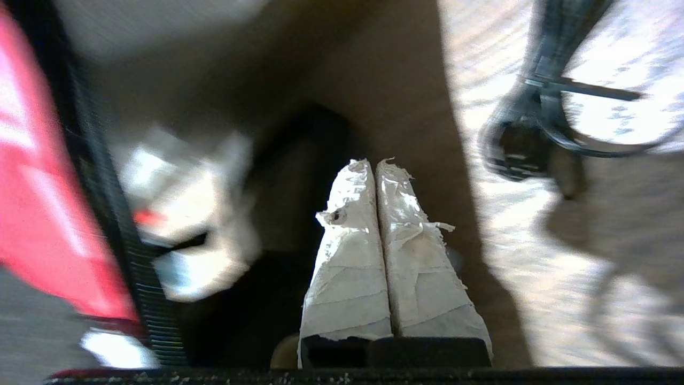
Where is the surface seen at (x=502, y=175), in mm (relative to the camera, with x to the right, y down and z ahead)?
(87, -10, 188)

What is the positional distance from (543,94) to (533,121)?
1.3 cm

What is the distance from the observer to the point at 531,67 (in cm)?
16.7

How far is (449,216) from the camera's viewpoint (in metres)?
0.215

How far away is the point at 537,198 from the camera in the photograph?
0.177 m

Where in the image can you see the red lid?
[43, 187]

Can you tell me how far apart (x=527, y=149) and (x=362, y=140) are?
0.110 meters

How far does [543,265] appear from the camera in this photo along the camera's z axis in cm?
17.8

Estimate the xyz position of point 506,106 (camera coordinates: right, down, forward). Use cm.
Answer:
(8.6, -4.5, 18.0)

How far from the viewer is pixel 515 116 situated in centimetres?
17.8

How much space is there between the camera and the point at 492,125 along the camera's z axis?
187 millimetres

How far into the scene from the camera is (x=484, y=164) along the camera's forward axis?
0.637 ft

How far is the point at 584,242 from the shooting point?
0.163 m

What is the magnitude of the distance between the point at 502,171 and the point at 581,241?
0.051 metres
